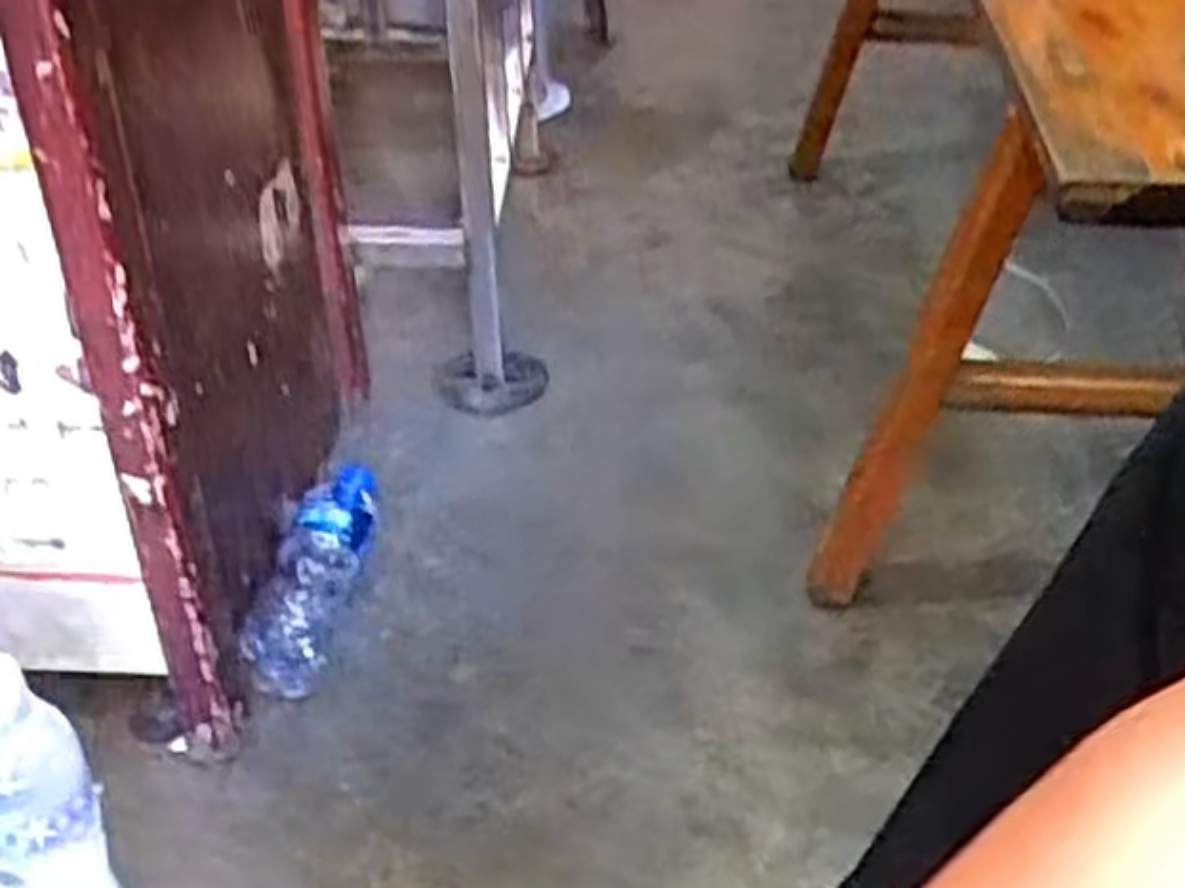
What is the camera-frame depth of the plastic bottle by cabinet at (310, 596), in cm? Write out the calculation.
Opposite edges: (364, 464), (266, 696)
Actual span across the view: about 19.3 cm
Apparent span = sqrt((364 - 266)^2 + (696 - 464)^2) = 252 px
Focal length: about 1390 px
Distance = focal length * actual span / apparent span = 1390 * 19.3 / 252 = 106.5 cm
